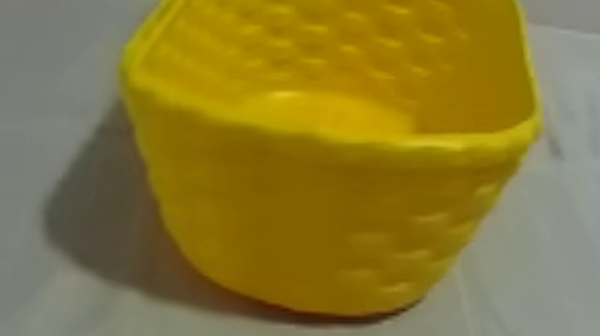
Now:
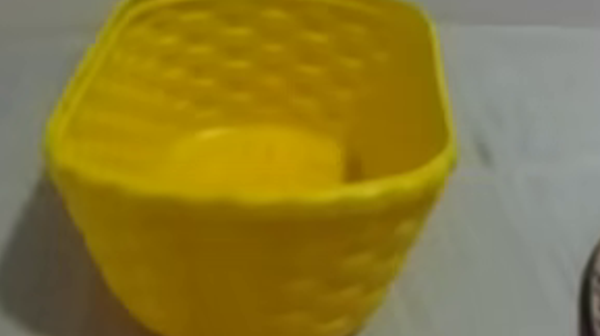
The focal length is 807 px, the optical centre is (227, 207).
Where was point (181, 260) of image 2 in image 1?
[251, 197]
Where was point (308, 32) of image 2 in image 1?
[391, 2]
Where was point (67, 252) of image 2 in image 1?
[124, 193]
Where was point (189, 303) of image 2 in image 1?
[252, 248]
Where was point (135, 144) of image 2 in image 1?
[206, 93]
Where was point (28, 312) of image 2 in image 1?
[77, 247]
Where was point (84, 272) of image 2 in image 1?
[139, 215]
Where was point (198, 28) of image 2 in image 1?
out of view
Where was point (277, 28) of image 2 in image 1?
out of view
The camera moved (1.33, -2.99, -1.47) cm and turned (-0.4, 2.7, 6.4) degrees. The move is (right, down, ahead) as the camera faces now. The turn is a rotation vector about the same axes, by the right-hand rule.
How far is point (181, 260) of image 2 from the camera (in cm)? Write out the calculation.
Same point in image 1: (251, 197)
Lens distortion: small
Without the rotation = (251, 197) rotated by (0.4, -2.7, -6.4) degrees = (211, 191)
Disparity in y = 191 - 260 = -69 px
Pixels from centre = 191 - 207 = -16 px
Depth = (focal length · move down - pixels from centre · move ahead) / disparity = (807 · (-2.99) - (-16) · (-1.47)) / (-69) = (-2412.93 - 23.52) / (-69) = -2436.45 / (-69) = 35.3 cm
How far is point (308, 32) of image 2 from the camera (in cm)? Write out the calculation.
Same point in image 1: (391, 2)
Lens distortion: too large to triangulate
Depth ≈ 51.8 cm
